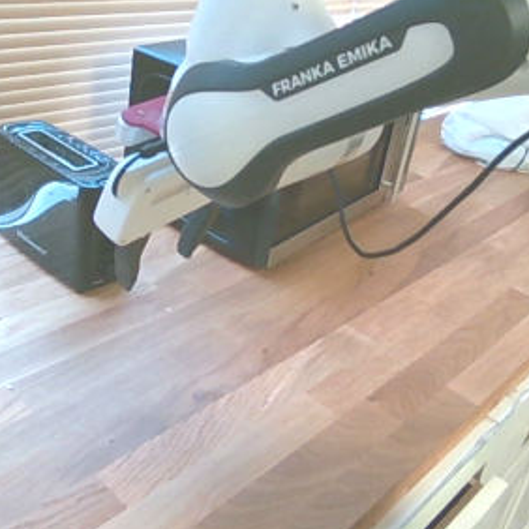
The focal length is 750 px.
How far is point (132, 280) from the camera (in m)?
0.725
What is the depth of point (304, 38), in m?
0.548
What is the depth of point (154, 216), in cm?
65.5
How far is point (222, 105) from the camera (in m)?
0.472
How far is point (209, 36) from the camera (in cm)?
57.2
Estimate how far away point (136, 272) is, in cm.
72.1
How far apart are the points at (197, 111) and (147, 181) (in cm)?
14.3
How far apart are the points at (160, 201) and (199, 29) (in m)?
0.155
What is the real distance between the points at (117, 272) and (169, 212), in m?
0.103
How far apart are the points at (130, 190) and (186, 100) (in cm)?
14.5
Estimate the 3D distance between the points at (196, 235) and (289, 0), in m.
0.309
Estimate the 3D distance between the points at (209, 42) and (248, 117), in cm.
13.4
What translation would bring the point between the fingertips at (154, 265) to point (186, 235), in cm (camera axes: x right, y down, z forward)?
3.2, -3.0, 1.5
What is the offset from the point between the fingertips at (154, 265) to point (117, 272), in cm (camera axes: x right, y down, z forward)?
-3.2, 0.4, -3.9
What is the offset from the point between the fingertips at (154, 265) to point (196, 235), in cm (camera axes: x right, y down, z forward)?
4.2, -3.1, 0.6
